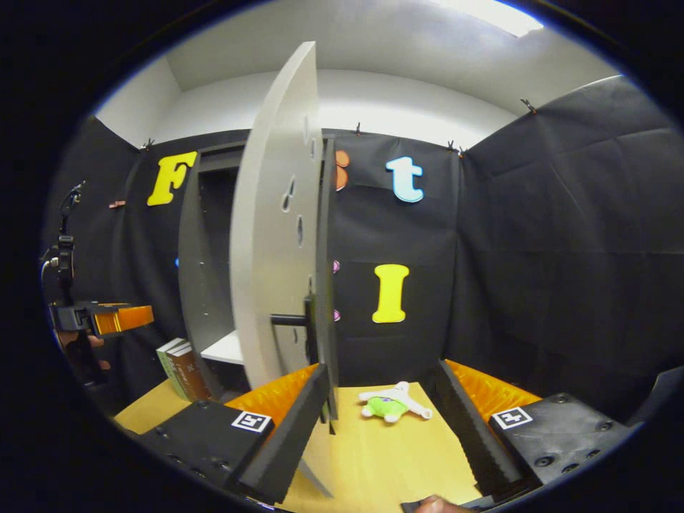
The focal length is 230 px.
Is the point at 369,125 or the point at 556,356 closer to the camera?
the point at 556,356

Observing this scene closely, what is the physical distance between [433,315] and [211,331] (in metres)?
0.981

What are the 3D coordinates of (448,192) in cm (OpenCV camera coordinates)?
(54.4, -39.0, 105.9)

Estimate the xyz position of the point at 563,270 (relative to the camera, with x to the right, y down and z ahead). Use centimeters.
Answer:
(66.2, 4.4, 44.7)

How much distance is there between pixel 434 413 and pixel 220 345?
2.491ft

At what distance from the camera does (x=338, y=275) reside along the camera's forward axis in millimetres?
1001

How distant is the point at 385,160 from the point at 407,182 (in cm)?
16.9

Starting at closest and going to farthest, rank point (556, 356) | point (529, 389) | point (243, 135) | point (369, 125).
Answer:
point (556, 356) < point (529, 389) < point (243, 135) < point (369, 125)

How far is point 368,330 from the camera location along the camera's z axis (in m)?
1.020

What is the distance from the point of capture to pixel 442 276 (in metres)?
1.052

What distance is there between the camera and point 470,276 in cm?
93.0

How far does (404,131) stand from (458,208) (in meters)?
0.587

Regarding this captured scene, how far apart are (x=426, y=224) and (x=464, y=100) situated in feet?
4.094

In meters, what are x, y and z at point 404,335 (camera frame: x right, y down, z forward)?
(0.298, 0.444, 1.039)

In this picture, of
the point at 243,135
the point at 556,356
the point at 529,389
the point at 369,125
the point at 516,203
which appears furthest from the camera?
the point at 369,125

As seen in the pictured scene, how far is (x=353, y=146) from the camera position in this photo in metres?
1.016

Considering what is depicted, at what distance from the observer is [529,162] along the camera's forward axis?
0.573 metres

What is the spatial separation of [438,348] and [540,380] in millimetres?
645

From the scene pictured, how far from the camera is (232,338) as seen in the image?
593mm

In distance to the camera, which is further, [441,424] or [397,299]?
[397,299]

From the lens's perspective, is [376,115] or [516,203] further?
[376,115]

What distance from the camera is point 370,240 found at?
1.017 m

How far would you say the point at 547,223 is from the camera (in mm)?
519
